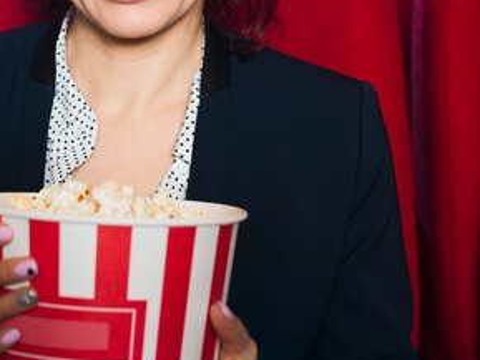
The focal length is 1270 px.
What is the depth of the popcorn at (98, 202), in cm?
62.3
